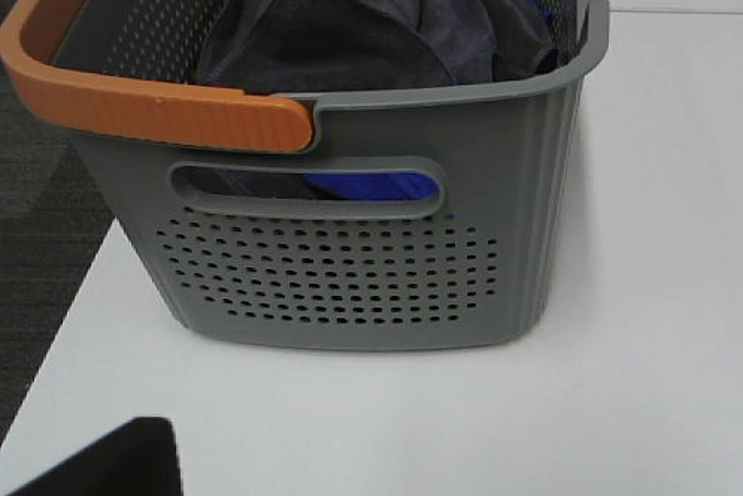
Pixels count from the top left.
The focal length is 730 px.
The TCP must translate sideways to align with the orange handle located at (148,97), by 5 in left.
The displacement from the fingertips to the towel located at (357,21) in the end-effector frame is 3 in left, 2 in up and 15 in forward.
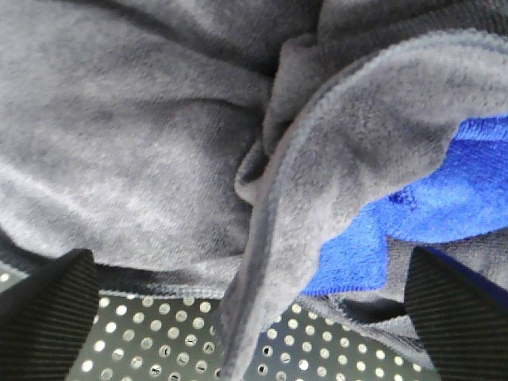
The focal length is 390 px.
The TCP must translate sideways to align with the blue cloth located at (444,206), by 3 in right.
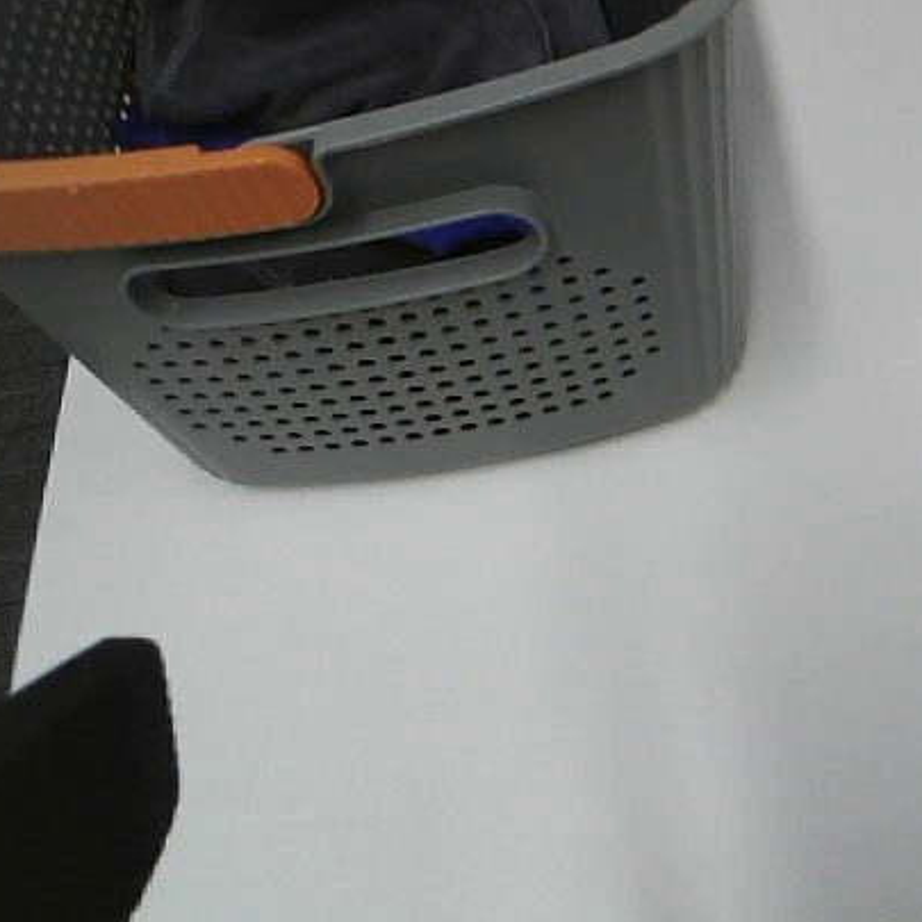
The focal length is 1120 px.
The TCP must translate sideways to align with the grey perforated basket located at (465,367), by 2 in left.
